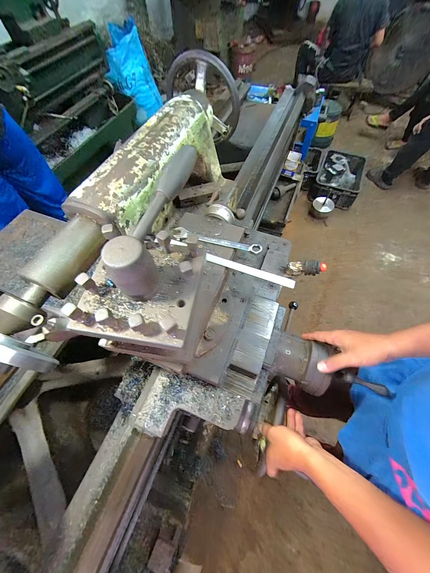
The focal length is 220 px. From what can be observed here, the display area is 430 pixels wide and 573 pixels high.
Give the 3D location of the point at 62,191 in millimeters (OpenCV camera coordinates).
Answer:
(-908, -566, 1317)

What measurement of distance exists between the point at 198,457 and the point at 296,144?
2.11 m

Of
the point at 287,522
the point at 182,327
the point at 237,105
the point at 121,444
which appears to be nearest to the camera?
the point at 182,327

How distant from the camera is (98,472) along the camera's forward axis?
1.396 ft

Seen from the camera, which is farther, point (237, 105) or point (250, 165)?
point (250, 165)

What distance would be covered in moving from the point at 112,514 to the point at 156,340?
0.38m

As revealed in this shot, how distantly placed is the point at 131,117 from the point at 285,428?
284.4 centimetres

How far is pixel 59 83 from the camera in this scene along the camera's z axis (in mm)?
1759

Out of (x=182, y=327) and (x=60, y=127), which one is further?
(x=60, y=127)

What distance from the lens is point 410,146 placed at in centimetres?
166.4

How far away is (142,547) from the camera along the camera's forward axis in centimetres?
65.8

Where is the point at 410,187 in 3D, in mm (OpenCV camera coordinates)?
(1716, -874, 1944)

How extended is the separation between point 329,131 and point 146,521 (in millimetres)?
2895

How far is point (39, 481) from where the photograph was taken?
1.554ft

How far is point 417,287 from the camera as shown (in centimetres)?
154.1

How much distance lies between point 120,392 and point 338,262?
1697 millimetres

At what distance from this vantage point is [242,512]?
103.1 cm

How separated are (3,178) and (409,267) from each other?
2552 millimetres

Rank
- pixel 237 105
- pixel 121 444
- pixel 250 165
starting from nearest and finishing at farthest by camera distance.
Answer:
1. pixel 121 444
2. pixel 237 105
3. pixel 250 165

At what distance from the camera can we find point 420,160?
5.946 ft

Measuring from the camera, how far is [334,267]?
1.65m

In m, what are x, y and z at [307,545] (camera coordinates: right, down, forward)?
(0.410, 1.153, 0.984)

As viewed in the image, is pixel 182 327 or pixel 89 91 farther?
pixel 89 91
